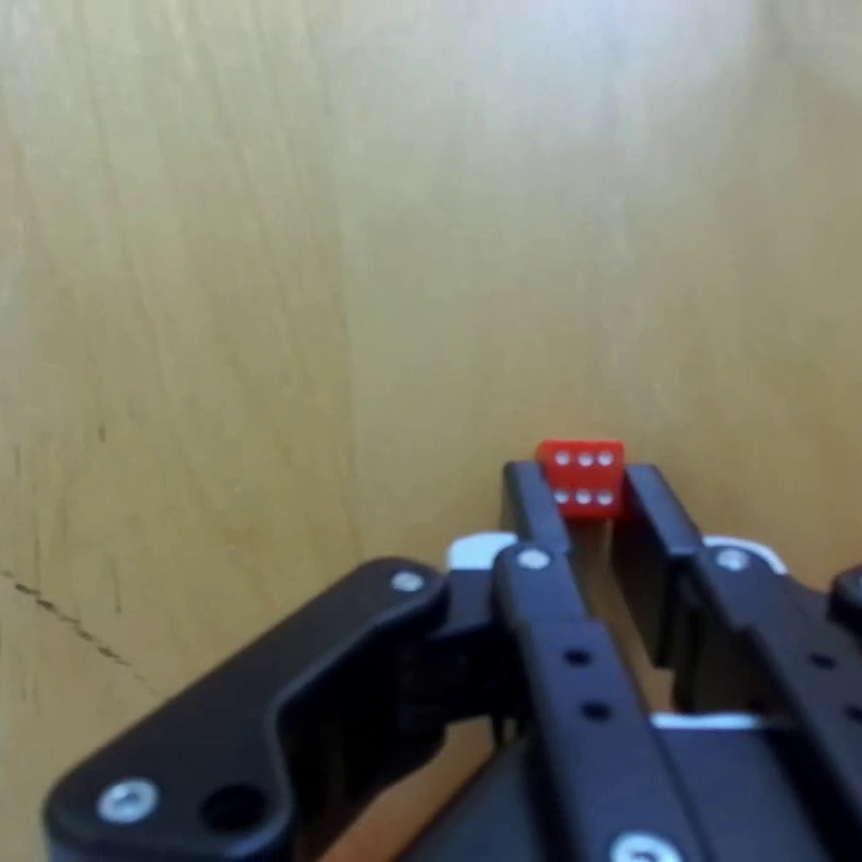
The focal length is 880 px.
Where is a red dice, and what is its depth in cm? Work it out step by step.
Position in the image: (584, 479)
Endpoints: (580, 441), (580, 520)
Apparent size = 520 - 441 = 79 px
True size ≈ 1.6 cm
Depth = focal length × true size / apparent size = 880 × 1.6 / 79 = 17.8 cm
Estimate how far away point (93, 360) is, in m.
0.19
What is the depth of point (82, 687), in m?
0.18
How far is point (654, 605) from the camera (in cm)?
13.9
